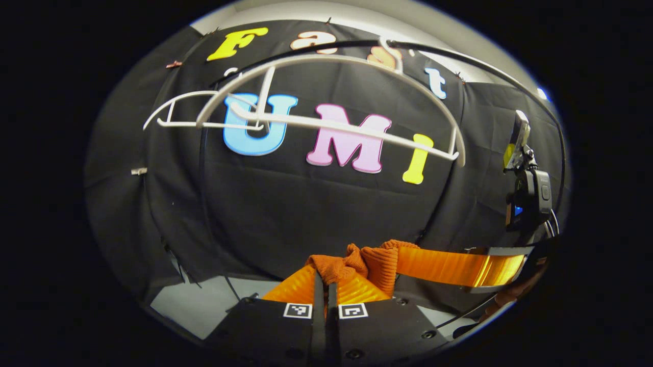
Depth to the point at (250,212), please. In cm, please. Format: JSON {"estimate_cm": 69}
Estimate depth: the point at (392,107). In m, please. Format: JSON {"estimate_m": 0.67}
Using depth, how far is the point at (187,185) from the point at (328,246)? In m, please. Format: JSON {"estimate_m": 0.82}
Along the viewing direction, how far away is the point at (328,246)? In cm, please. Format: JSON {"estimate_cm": 80}
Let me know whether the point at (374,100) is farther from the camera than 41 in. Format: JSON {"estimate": false}
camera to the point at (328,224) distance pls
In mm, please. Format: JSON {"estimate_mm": 755}
